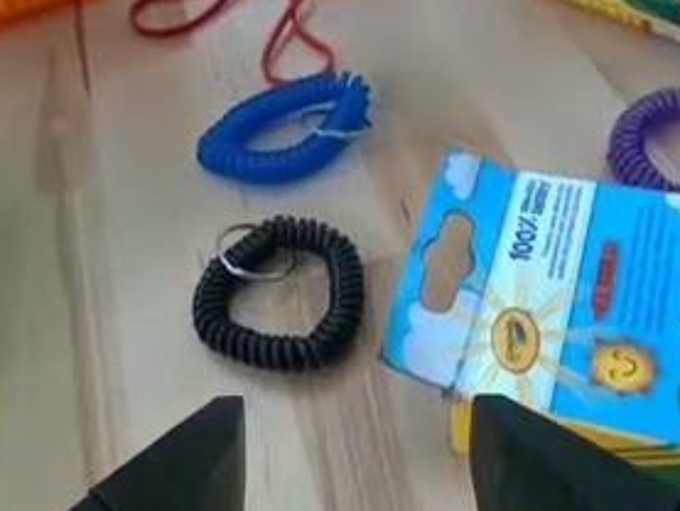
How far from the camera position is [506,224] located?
20.4 cm

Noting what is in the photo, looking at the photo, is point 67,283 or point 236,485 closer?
point 236,485

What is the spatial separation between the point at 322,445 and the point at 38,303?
10.2 cm

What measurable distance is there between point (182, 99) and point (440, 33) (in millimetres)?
99

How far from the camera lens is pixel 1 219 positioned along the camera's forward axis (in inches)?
10.31

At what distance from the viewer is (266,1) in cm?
32.9

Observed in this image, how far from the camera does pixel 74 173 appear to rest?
0.27 metres

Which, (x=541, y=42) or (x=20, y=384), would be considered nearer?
(x=20, y=384)

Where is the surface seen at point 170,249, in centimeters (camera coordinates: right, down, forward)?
(-5.3, -0.2, 24.7)

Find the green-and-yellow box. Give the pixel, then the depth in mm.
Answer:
(651, 340), 179 mm

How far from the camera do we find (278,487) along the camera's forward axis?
0.19m

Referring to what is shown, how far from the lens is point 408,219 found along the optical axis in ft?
0.80

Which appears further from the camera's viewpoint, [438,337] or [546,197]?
[546,197]

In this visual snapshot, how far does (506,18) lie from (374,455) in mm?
183

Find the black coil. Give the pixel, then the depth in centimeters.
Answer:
(281, 293), 23.0 centimeters

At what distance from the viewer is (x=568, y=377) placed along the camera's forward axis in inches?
6.90

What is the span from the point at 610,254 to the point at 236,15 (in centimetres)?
19.3

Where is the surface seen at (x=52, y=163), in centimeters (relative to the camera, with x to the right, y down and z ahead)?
(-10.2, -3.3, 27.8)

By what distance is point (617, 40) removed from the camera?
0.947 feet
